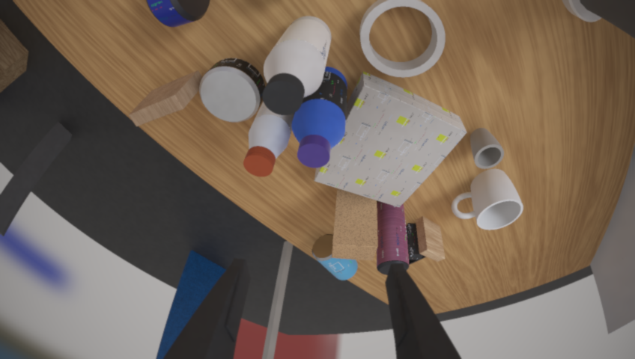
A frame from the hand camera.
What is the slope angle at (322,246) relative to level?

Approx. 90°.

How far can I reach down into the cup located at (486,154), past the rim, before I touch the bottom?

Approx. 4.3cm.

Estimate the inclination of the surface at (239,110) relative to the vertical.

Approx. 90°.

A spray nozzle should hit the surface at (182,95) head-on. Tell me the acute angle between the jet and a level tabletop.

Approx. 0°.

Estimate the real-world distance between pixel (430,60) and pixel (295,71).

Approx. 17.0cm.

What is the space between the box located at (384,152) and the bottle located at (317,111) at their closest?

Approx. 0.8cm.

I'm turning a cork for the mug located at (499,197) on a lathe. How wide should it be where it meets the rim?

Approx. 7.8cm.

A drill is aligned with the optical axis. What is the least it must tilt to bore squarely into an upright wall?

Approx. 42°.

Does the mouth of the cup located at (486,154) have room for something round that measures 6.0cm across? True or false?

False.

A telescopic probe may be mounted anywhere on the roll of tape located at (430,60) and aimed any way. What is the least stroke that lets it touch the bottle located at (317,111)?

Approx. 4.2cm.

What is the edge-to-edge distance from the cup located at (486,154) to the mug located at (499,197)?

Approx. 5.2cm.

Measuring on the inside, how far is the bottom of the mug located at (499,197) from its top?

Approx. 7.1cm.

